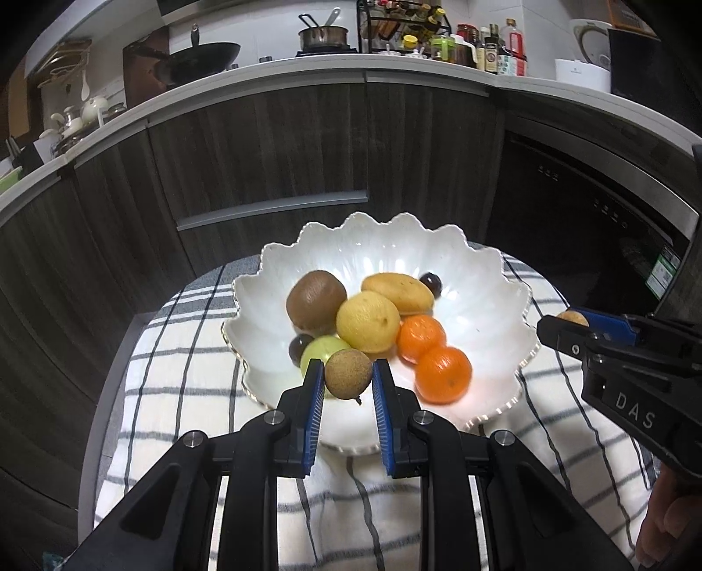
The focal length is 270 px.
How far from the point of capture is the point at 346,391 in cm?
11.6

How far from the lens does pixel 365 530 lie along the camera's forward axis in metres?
0.14

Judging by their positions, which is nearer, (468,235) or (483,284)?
(483,284)

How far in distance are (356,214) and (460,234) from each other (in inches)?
5.23

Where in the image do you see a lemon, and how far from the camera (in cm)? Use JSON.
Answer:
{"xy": [367, 322], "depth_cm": 21.7}

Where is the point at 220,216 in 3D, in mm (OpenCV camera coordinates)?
(-373, -242, 701)

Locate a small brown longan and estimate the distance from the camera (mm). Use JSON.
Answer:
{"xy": [348, 373], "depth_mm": 116}

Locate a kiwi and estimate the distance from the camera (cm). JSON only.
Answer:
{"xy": [316, 301], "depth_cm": 25.1}

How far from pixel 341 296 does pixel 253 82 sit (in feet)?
1.98

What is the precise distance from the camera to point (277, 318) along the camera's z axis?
0.900 ft

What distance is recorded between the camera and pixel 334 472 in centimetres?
17.1

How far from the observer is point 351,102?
21.32 inches

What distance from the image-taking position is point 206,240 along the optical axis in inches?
29.26

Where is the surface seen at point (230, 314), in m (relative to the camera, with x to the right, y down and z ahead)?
(-0.146, 0.020, 0.315)

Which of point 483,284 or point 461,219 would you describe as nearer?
point 483,284

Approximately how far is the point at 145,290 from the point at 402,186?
980 millimetres

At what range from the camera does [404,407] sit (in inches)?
3.35

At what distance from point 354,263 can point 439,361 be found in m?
0.18

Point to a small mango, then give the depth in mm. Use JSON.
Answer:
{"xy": [398, 292], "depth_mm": 267}

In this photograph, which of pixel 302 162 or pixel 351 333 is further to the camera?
pixel 302 162

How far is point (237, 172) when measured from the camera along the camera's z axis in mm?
628

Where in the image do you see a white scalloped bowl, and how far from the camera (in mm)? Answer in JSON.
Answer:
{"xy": [482, 281], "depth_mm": 274}
